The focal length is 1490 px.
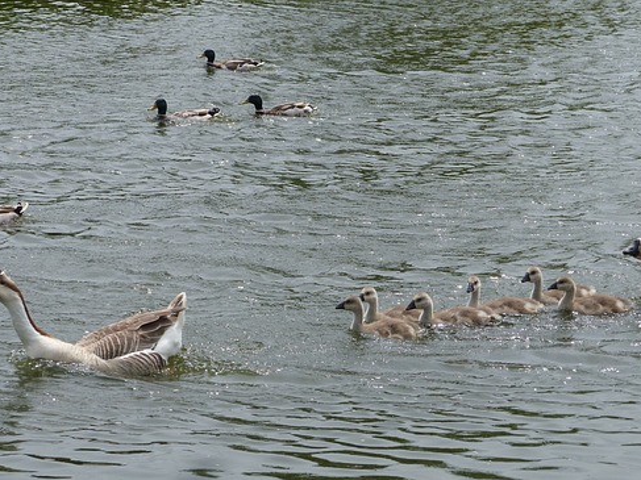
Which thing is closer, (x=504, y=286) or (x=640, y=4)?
(x=504, y=286)

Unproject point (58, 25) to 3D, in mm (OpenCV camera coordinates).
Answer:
(-6075, -4978, 34808)

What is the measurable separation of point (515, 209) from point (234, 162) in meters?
5.37

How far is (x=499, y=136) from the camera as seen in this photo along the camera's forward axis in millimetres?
26449

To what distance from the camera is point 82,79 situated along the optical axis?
29.9 metres

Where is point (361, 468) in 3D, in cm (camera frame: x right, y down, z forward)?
(34, 189, 1233)

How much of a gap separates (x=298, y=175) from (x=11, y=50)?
10526 millimetres

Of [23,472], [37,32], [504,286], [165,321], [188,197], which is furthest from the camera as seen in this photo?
[37,32]

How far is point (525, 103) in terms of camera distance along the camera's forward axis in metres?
28.7

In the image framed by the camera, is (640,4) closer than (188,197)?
No

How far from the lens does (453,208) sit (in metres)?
21.9

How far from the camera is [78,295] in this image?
1803 centimetres

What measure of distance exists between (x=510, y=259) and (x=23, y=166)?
8.79m

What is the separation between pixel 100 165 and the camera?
24.4 metres

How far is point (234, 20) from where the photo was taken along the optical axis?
36903mm

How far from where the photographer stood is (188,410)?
13.9m

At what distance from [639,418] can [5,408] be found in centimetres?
590

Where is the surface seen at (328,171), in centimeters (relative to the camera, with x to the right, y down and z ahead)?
(13, -111, 2416)

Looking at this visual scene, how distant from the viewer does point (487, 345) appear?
16.2 metres

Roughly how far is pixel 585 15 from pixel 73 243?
20867mm

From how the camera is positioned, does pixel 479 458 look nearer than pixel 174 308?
Yes

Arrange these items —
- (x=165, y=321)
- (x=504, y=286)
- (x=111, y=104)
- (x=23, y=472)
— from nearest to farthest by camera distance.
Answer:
(x=23, y=472) → (x=165, y=321) → (x=504, y=286) → (x=111, y=104)

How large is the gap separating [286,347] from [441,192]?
738 centimetres
